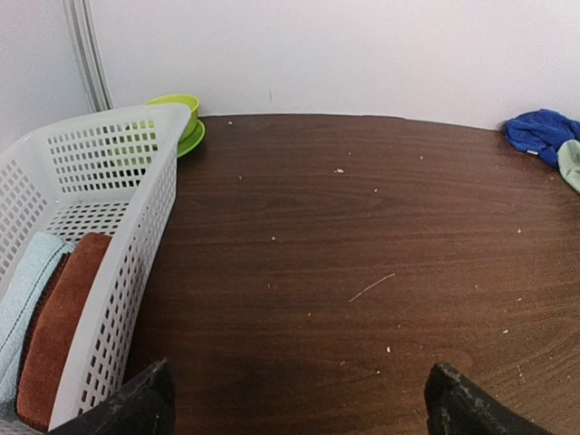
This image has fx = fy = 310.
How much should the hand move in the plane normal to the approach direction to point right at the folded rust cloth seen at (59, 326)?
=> 163mm left; 39mm down
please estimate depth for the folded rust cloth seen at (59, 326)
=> About 155mm
